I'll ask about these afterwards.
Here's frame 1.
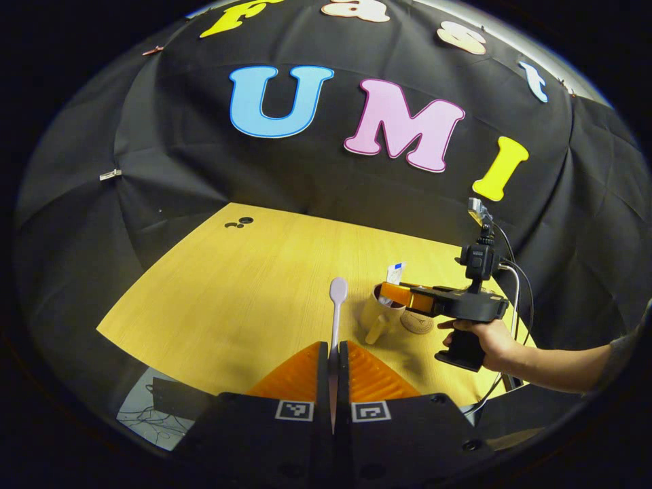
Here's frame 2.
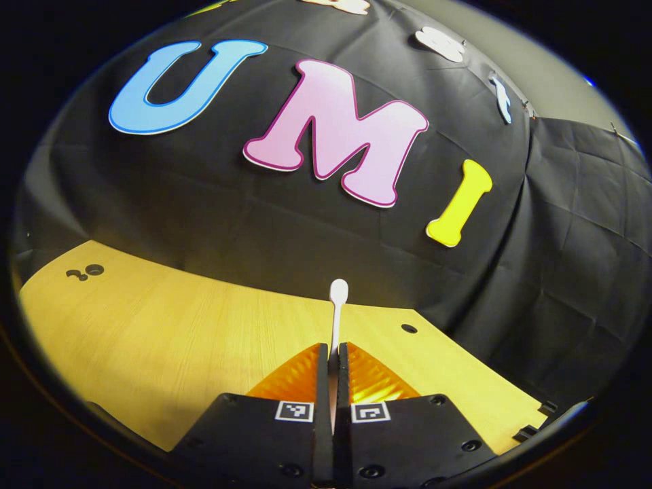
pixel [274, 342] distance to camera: 34.4 cm
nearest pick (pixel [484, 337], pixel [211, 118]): pixel [211, 118]
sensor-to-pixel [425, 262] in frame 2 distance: 60.3 cm
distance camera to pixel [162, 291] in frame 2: 34.0 cm
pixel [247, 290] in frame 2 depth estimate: 48.1 cm
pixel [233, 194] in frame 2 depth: 39.5 cm
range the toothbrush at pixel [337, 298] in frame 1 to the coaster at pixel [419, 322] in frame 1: 39.7 cm
